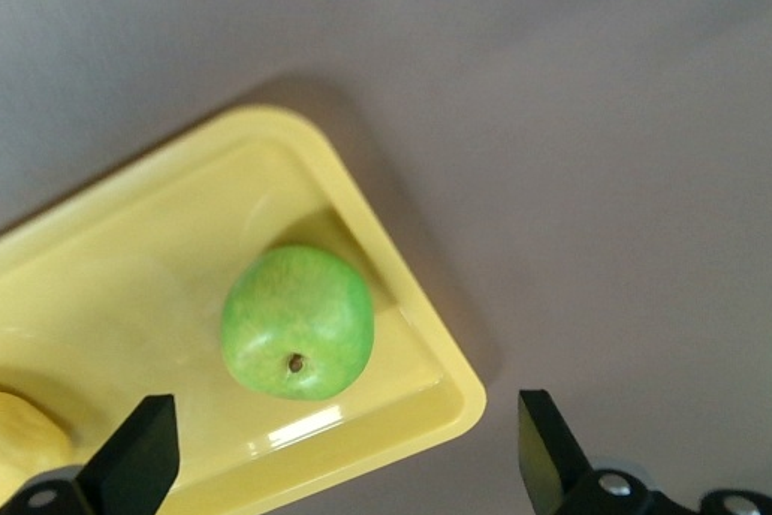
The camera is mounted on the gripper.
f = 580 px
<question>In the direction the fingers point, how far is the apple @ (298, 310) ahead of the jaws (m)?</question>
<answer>~0.122 m</answer>
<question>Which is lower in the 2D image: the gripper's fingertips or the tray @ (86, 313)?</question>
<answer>the gripper's fingertips</answer>
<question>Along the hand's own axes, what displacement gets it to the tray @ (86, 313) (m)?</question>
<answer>0.172 m left, 0.036 m down and 0.188 m forward</answer>
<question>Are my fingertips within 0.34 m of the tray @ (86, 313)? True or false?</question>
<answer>true</answer>
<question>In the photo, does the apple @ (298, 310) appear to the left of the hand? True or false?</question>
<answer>true</answer>
